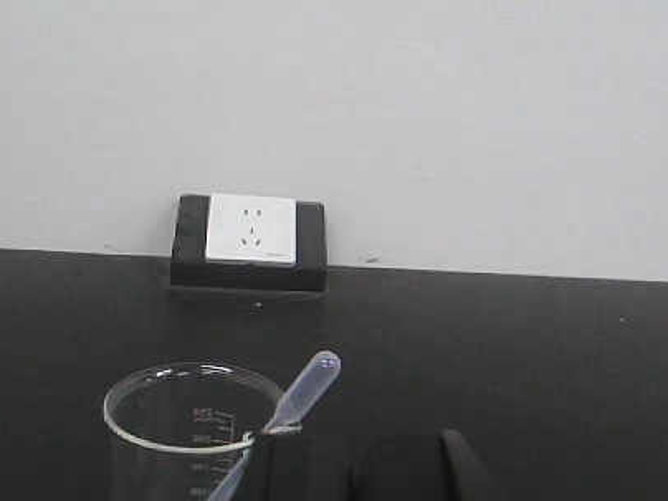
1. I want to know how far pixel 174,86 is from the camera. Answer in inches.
31.9 inches
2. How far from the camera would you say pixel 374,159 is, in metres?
0.849 metres
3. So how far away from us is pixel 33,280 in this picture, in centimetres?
76.3 centimetres
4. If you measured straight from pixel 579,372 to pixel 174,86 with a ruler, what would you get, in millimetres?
466 millimetres
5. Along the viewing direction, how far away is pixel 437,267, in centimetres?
88.9 centimetres
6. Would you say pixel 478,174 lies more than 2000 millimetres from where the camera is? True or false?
false
